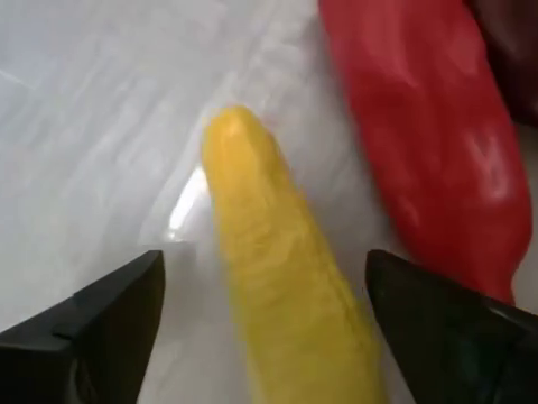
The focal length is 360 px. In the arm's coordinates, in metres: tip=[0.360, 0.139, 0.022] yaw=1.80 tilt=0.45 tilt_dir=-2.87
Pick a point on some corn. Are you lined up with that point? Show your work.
Corn: at (285, 279)
Spot straight below the gripper: (264, 267)
Offset right in the image ≈ 0.006 m
Offset up in the image ≈ -0.004 m
Image right, in the arm's axes = (cos(yaw), sin(yaw)) = (cos(1.80), sin(1.80)) = (-0.227, 0.974)
Image up, in the arm's axes = (-sin(yaw), cos(yaw)) = (-0.974, -0.227)
Move = offset right × image right + offset up × image up = 0.006 × (-0.227, 0.974) + (-0.004) × (-0.974, -0.227) = (0.003, 0.007) m
Goal = tip + move = (0.360, 0.139) + (0.003, 0.007) = (0.363, 0.146) m
Distance to move = √(0.003² + 0.007²) = 0.008 m
Lined up (within 0.02 m)? 0.008 < 0.02, so yes
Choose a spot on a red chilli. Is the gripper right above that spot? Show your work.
Red chilli: at (430, 146)
Spot straight below the gripper: (264, 267)
Offset right in the image ≈ 0.051 m
Offset up in the image ≈ 0.037 m
Image right, in the arm's axes = (cos(yaw), sin(yaw)) = (cos(1.80), sin(1.80)) = (-0.227, 0.974)
Image up, in the arm's axes = (-sin(yaw), cos(yaw)) = (-0.974, -0.227)
Move = offset right × image right + offset up × image up = 0.051 × (-0.227, 0.974) + 0.037 × (-0.974, -0.227) = (-0.048, 0.041) m
Goal = tip + move = (0.360, 0.139) + (-0.048, 0.041) = (0.312, 0.180) m
Distance to move = √((-0.048)² + 0.041²) = 0.063 m
Lined up (within 0.02 m)? 0.063 ≥ 0.02, so no
